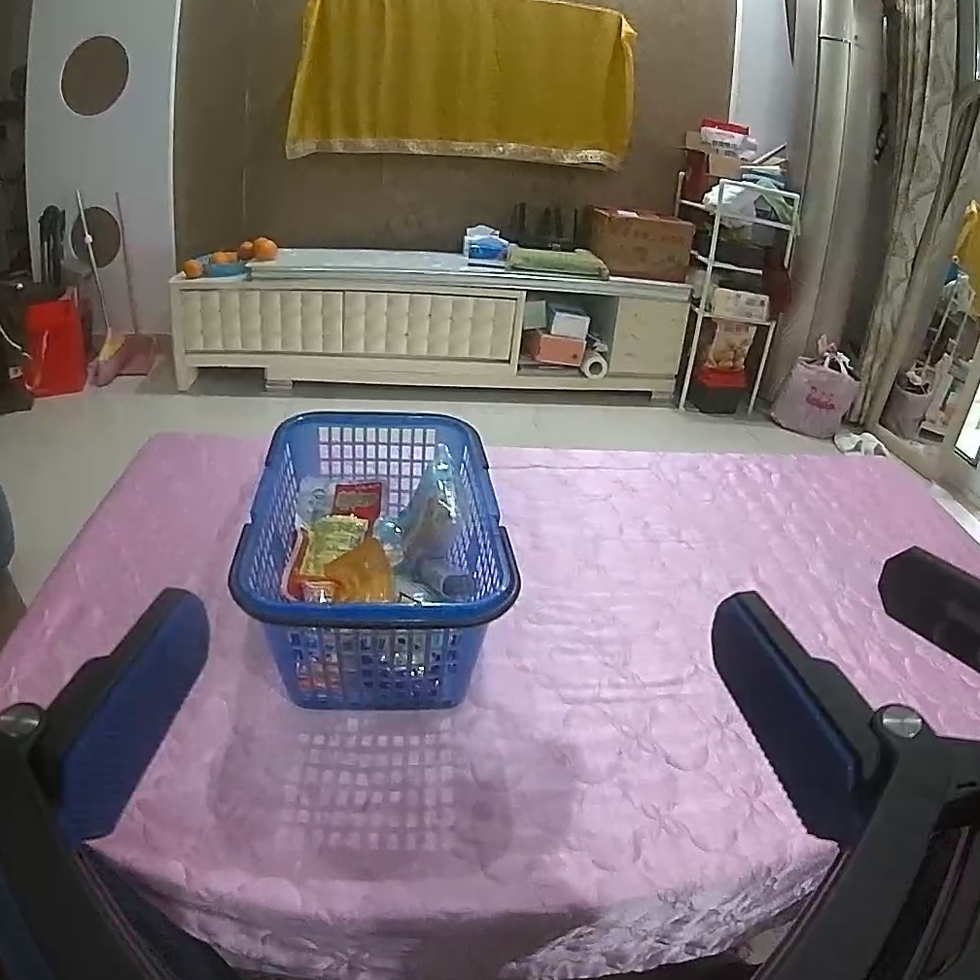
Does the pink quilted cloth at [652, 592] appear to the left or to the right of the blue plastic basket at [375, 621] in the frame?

right

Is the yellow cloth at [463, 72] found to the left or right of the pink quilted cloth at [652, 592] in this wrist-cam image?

left

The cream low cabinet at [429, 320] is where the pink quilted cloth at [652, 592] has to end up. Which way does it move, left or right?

left

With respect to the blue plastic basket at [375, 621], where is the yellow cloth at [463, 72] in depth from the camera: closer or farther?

farther

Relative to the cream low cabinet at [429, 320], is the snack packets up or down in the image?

down

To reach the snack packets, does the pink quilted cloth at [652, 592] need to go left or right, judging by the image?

left

